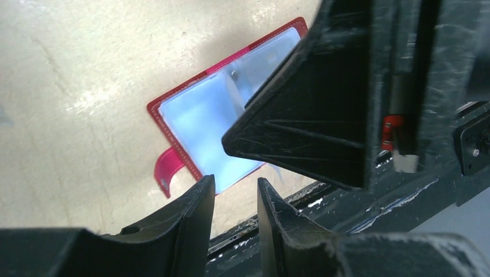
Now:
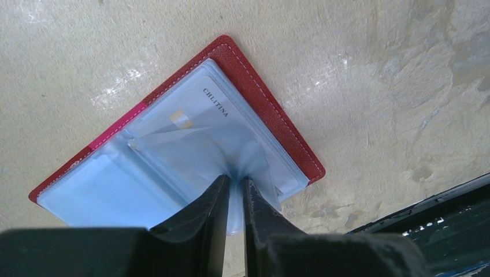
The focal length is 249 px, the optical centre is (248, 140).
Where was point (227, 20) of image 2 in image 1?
[301, 9]
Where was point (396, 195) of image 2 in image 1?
hidden
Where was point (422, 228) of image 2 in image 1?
[389, 160]
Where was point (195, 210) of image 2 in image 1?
on the gripper
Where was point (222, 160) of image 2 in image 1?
hidden
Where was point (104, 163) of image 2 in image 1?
[214, 84]
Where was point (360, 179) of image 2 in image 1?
hidden
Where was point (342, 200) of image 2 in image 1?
hidden
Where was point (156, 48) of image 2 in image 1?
[263, 16]
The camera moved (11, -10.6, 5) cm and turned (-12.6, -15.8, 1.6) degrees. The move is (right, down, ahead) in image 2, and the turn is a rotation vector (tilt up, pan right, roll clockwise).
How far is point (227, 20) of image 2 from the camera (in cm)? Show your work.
In image 1: (301, 9)
Lens distortion: small
With the camera's turn undone = (301, 9) rotated by (12.6, 15.8, -1.6) degrees = (391, -97)
Shift in x = 391 - 227 = 164 px
Pixels from centre = 391 - 248 = 143 px
Depth = (focal length · move right - pixels from centre · move ahead) / shift = (249 · 11 - 143 · 5) / 164 = (2739 - 715) / 164 = 2024 / 164 = 12.3 cm
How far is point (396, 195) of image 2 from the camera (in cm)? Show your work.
In image 1: hidden, so can't triangulate
Estimated depth ≈ 17.4 cm
